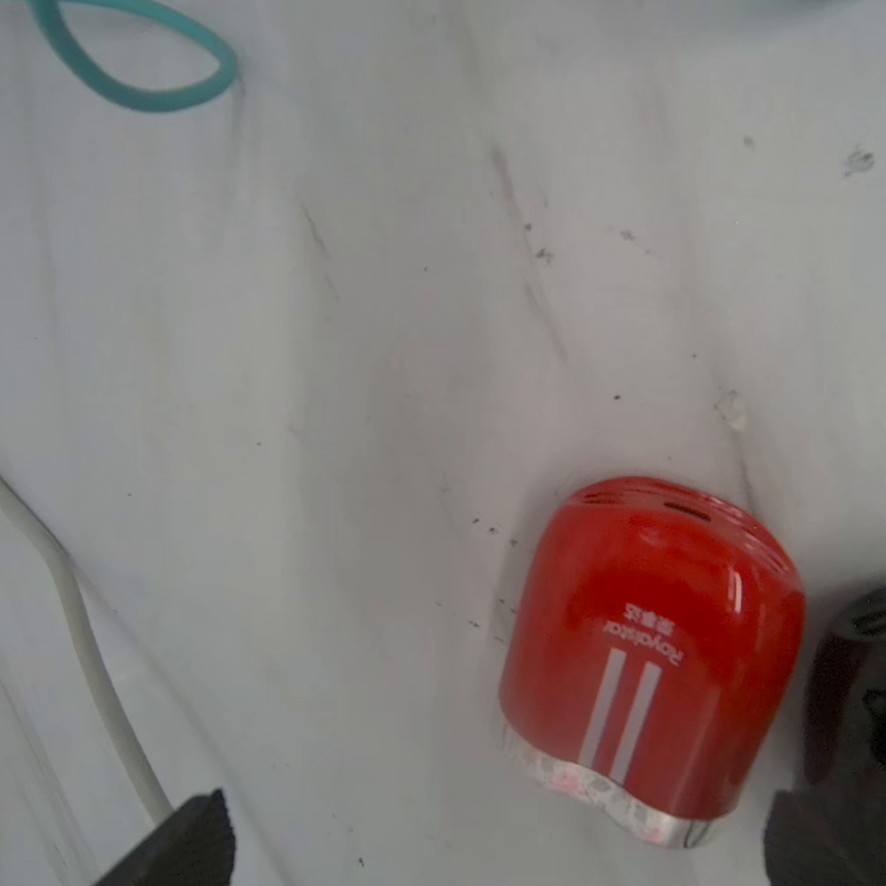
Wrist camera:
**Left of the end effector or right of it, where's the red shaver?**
Pretty sure it's right.

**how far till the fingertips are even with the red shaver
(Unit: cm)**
Approx. 2.8 cm.

